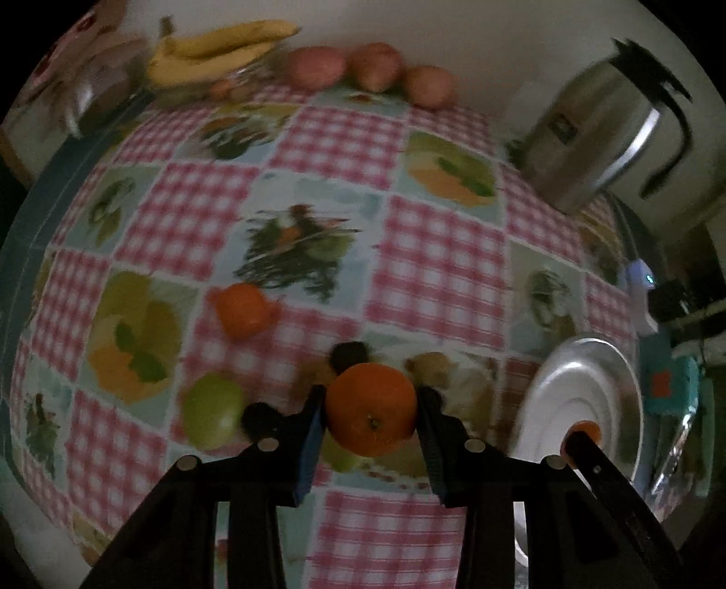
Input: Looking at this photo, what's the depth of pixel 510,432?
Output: 20.1 centimeters
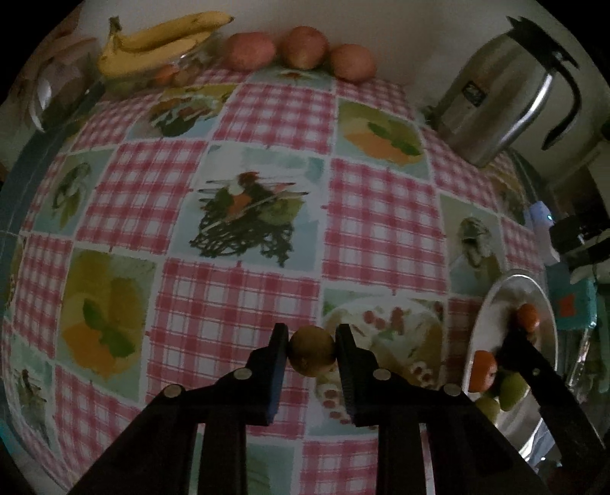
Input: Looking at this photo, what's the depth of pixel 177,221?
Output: 17.3 centimeters
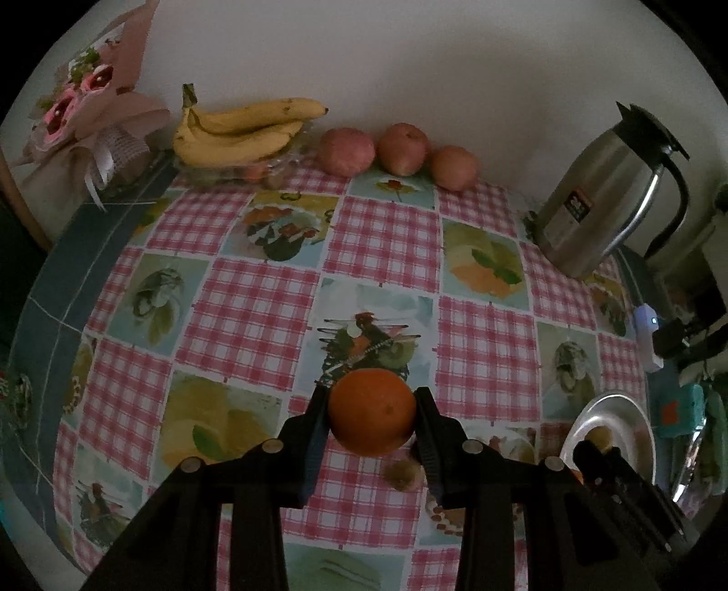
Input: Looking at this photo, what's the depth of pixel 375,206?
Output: 33.5 centimeters
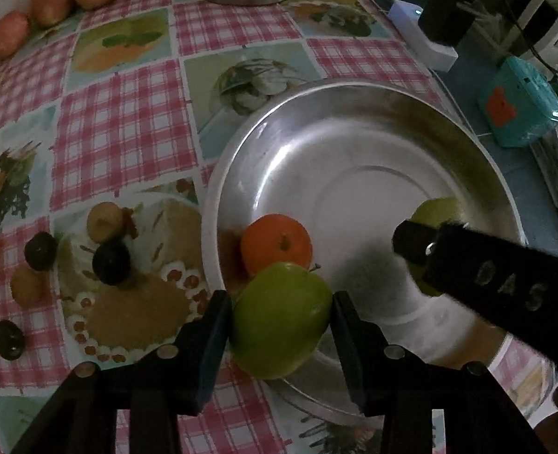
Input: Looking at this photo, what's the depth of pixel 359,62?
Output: 24.6 centimeters
